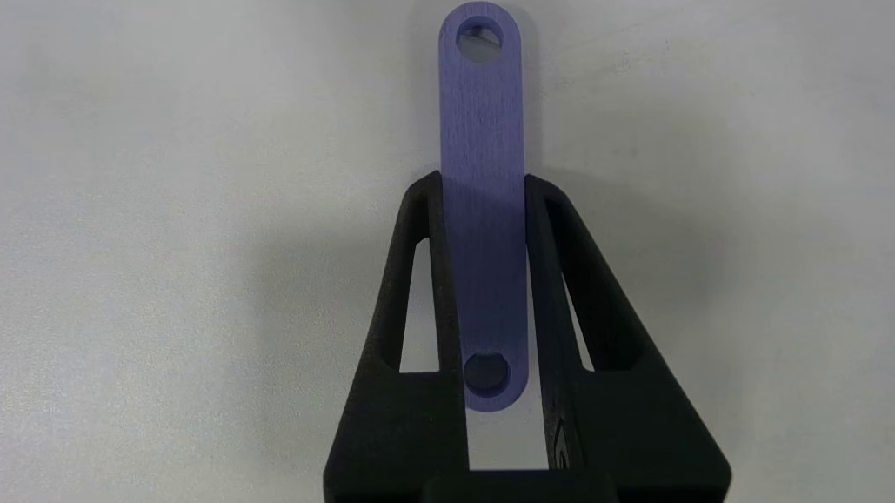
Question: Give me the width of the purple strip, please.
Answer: about 0.016 metres

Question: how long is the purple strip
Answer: about 0.084 metres

